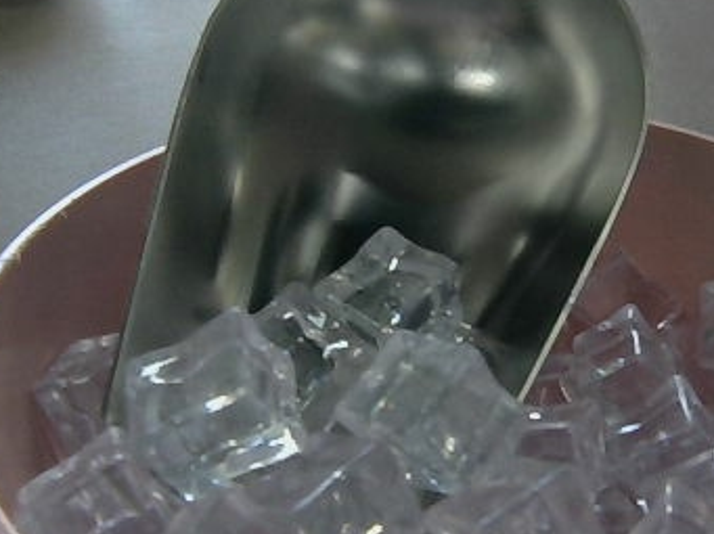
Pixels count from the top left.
Planning a pinch grasp: is the ice at pixel (208, 401) narrower than the 1 cm finger gap? -> No.
